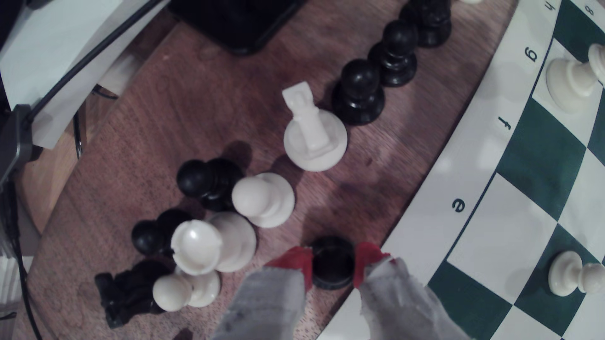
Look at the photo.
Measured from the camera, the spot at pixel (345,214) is 5.4in away.
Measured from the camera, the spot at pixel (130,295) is 4.5in away.
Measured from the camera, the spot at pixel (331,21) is 5.7in away.
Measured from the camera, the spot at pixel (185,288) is 4.5in away.
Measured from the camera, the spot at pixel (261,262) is 5.4in away.
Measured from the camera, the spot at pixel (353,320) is 5.1in away.
